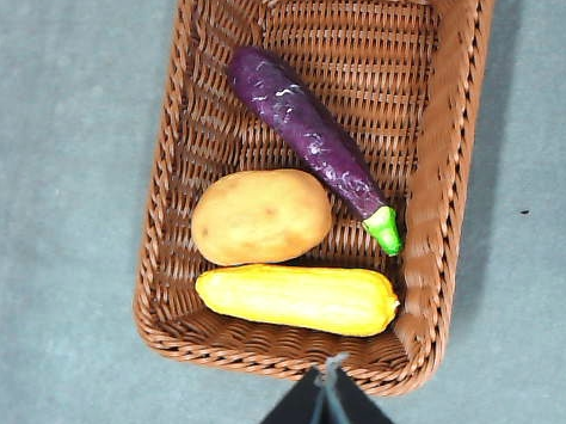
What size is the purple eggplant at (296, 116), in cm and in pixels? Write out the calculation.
True size ~ 15.3 cm
Edge pixels: (235, 51), (394, 219)
Apparent size = sqrt((394 - 235)**2 + (219 - 51)**2) = 231 px
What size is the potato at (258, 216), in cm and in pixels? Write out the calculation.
True size ~ 8.8 cm
Edge pixels: (192, 220), (330, 212)
Apparent size = sqrt((330 - 192)**2 + (220 - 212)**2) = 138 px
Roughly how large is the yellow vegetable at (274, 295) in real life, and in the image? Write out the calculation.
True size ~ 13.4 cm
Edge pixels: (195, 290), (398, 305)
Apparent size = sqrt((398 - 195)**2 + (305 - 290)**2) = 204 px
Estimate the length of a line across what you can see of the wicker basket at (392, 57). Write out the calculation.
True size ~ 19.6 cm
Edge pixels: (155, 153), (464, 196)
Apparent size = sqrt((464 - 155)**2 + (196 - 153)**2) = 312 px
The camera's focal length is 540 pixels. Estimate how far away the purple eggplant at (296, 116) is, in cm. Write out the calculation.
Distance from the camera = focal length * true size / apparent size = 540 * 15.3 / 231 = 35.8 cm
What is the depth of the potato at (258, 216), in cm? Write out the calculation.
Distance from the camera = focal length * true size / apparent size = 540 * 8.8 / 138 = 34.4 cm
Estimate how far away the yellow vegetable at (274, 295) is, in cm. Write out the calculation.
Distance from the camera = focal length * true size / apparent size = 540 * 13.4 / 204 = 35.5 cm
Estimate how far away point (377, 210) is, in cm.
34.1
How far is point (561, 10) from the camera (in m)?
0.367
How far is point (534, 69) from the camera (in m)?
0.368
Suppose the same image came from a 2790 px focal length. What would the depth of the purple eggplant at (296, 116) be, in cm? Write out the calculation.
Distance from the camera = focal length * true size / apparent size = 2790 * 15.3 / 231 = 184.8 cm
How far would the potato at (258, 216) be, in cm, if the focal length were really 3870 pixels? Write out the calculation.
Distance from the camera = focal length * true size / apparent size = 3870 * 8.8 / 138 = 246.8 cm
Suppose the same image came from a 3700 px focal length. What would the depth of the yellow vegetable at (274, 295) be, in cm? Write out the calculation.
Distance from the camera = focal length * true size / apparent size = 3700 * 13.4 / 204 = 243.0 cm
